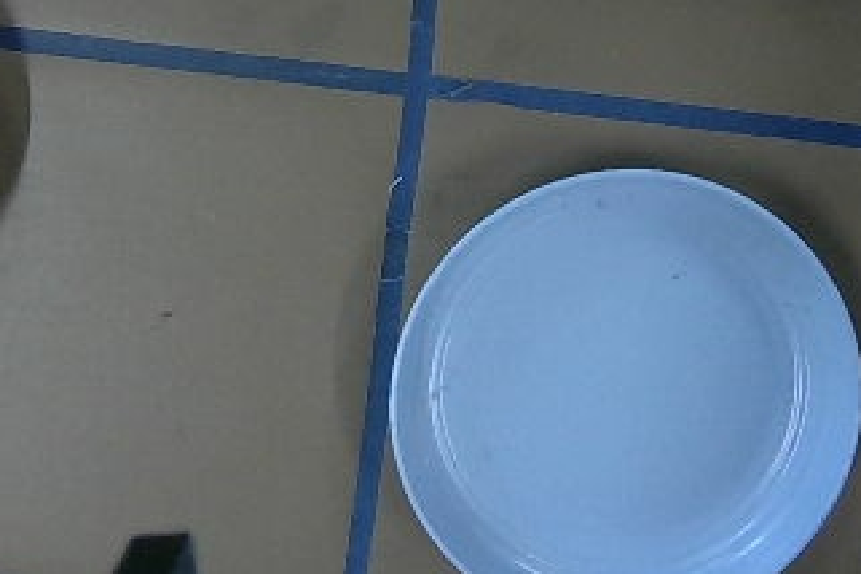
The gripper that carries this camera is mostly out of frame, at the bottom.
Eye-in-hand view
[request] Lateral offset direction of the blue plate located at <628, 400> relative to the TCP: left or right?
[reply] right
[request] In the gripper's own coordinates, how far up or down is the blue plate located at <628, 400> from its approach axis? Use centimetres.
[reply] down 11.0 centimetres
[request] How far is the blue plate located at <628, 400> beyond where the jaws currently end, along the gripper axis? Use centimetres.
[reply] 36.9 centimetres
